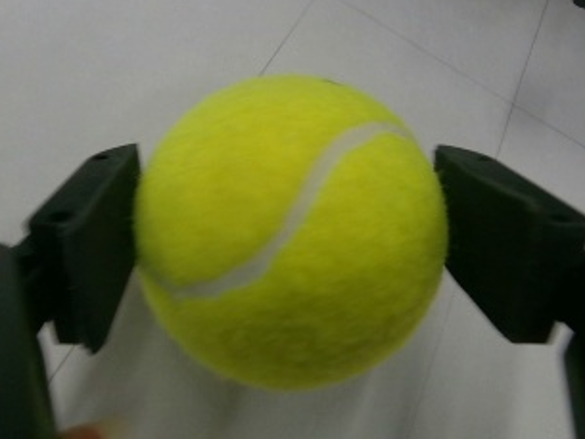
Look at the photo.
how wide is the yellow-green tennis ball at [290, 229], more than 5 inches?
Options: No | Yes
No

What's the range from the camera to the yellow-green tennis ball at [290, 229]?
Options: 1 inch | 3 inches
3 inches

